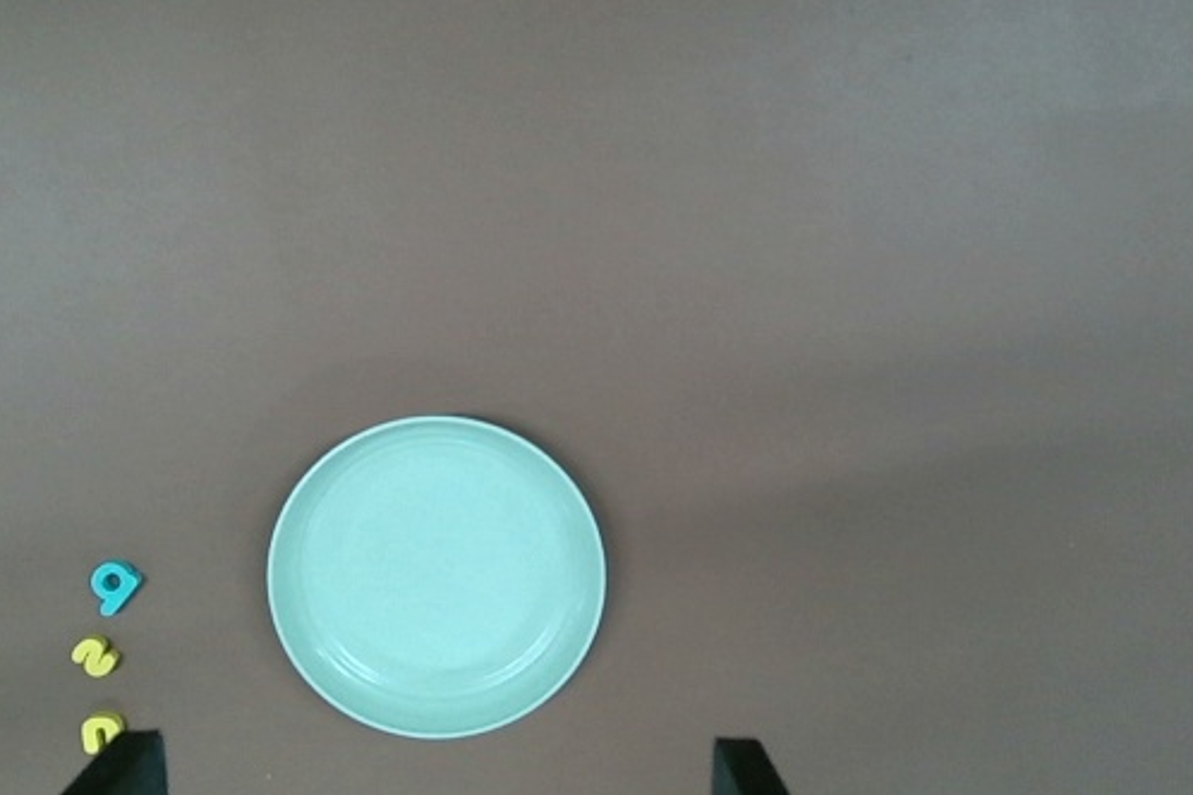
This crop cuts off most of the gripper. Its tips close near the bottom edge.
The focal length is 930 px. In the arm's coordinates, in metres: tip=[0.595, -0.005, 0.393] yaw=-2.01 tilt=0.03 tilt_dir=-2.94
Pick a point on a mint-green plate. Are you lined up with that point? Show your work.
Mint-green plate: at (437, 549)
Going straight down, the gripper lands at: (470, 433)
Offset right in the image ≈ -0.022 m
Offset up in the image ≈ -0.073 m
Image right, in the arm's axes = (cos(yaw), sin(yaw)) = (cos(-2.01), sin(-2.01)) = (-0.425, -0.905)
Image up, in the arm's axes = (-sin(yaw), cos(yaw)) = (0.905, -0.425)
Move = offset right × image right + offset up × image up = -0.022 × (-0.425, -0.905) + (-0.073) × (0.905, -0.425) = (-0.057, 0.051) m
New position = tip + move = (0.595, -0.005) + (-0.057, 0.051) = (0.538, 0.046) m
Length of the move = √((-0.057)² + 0.051²) = 0.076 m
Lined up (within 0.02 m)? 0.076 ≥ 0.02, so no
